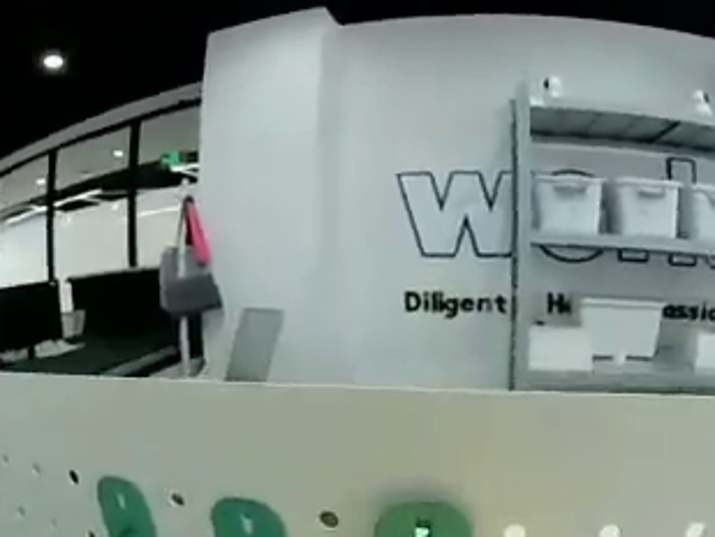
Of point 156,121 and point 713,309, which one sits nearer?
point 713,309

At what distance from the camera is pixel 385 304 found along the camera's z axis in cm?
260.0

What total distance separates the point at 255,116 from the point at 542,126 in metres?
1.439

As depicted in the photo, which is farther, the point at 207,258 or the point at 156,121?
the point at 156,121

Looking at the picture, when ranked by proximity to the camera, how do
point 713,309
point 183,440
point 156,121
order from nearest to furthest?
point 183,440 → point 713,309 → point 156,121

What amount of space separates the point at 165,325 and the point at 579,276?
2.606 meters

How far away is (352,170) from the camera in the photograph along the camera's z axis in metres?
2.624

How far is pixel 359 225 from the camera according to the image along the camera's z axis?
2624mm

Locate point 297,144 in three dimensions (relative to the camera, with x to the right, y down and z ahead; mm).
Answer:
(-315, -641, 2456)

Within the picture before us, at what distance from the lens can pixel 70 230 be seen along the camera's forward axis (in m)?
3.788

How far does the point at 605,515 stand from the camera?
10.1cm

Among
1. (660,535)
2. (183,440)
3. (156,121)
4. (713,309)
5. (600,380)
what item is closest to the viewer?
(660,535)

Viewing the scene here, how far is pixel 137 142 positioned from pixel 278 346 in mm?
2235

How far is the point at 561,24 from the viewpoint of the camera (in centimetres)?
232.2

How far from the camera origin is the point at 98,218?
3.689m

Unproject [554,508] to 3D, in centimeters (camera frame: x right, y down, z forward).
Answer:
(4.9, 5.9, 10.5)

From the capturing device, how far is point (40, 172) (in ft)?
12.740

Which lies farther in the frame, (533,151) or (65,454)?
(533,151)

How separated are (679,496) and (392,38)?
283.0 centimetres

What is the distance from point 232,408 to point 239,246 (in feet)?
8.210

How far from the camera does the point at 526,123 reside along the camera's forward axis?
1.782 metres

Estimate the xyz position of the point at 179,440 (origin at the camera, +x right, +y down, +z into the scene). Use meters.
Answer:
(-0.055, 0.048, 0.133)
